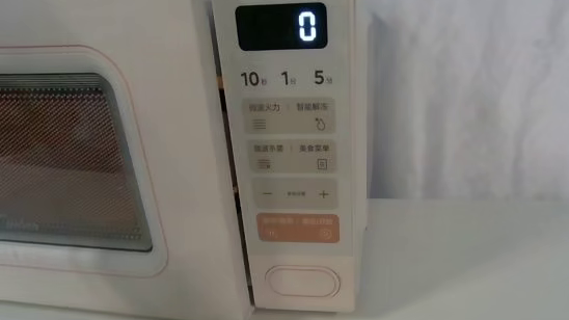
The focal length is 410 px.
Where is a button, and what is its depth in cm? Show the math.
Position in the image: (287, 280)
Edge pixels: (267, 282), (340, 282)
Size in pixels = 340 - 267 = 73 px
True size ~ 5.6 cm
Distance = focal length * true size / size in pixels = 410 * 5.6 / 73 = 31.5 cm
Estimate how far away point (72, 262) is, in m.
0.331
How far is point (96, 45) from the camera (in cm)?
24.8
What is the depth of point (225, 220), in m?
0.292
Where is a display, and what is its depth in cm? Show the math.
Position in the image: (277, 27)
Edge pixels: (237, 29), (326, 25)
Size in pixels = sqrt((326 - 237)**2 + (29 - 25)**2) = 89 px
True size ~ 5.2 cm
Distance = focal length * true size / size in pixels = 410 * 5.2 / 89 = 24.0 cm
